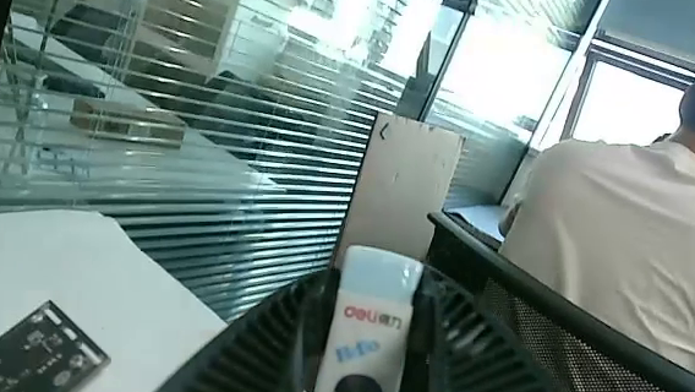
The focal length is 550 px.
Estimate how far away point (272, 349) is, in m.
0.104
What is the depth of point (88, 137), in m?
0.726
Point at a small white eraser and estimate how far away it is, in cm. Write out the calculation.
Pixel: (366, 353)
Opposite edges: (321, 363), (400, 379)
Span in pixels = sqrt((400 - 321)**2 + (379 - 363)**2) = 81 px
Real span ~ 1.8 cm
Depth = focal length * real span / span in pixels = 550 * 1.8 / 81 = 12.2 cm
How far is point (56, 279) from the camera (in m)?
0.540
